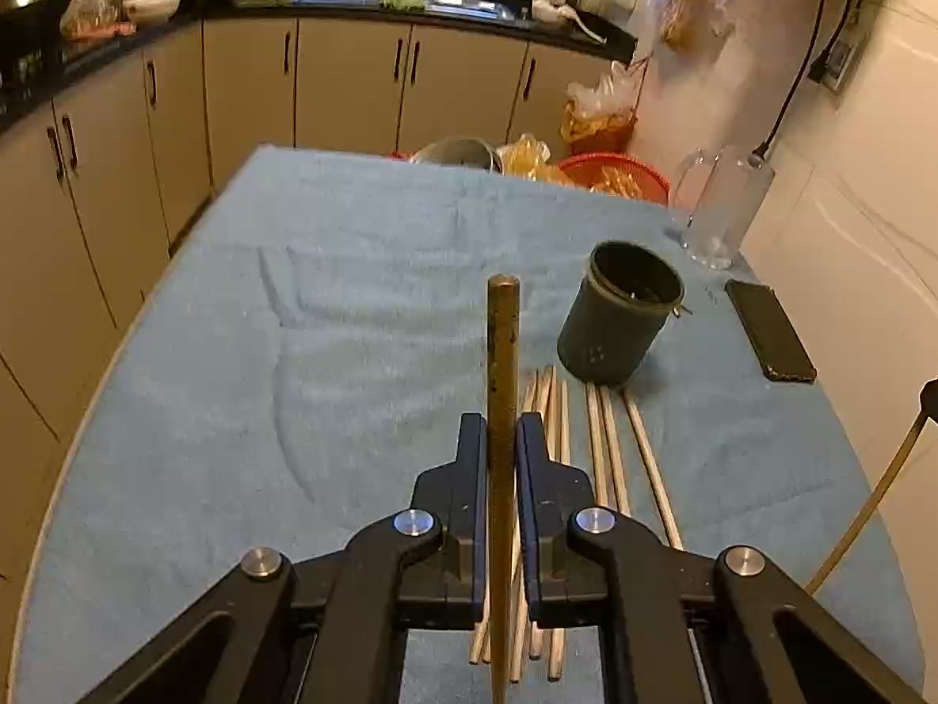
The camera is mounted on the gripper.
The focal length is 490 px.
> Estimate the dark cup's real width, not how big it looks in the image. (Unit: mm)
About 70 millimeters.
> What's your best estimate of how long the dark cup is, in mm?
About 121 millimeters.
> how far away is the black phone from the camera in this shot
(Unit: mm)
About 490 millimeters.
